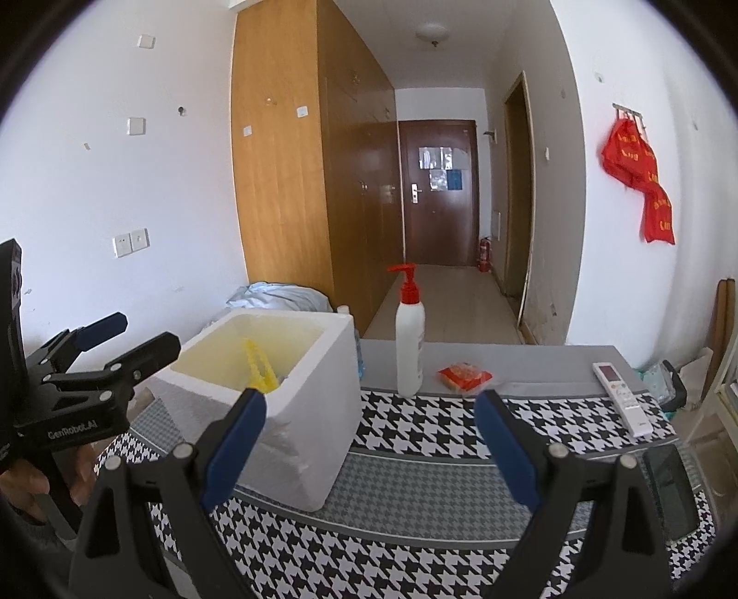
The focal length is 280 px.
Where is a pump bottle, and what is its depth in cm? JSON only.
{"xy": [409, 341], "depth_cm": 38.3}
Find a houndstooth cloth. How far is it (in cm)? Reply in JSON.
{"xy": [415, 433], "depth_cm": 35.0}
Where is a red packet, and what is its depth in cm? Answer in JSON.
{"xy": [465, 374], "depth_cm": 41.9}
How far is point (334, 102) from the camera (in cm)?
128.5
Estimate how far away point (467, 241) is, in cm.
358.0
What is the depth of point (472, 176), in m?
3.20
